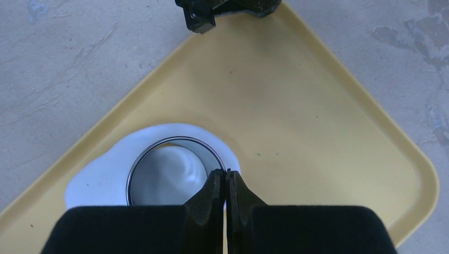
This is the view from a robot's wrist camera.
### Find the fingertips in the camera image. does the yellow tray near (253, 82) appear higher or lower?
higher

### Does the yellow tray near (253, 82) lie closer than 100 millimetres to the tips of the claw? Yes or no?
yes

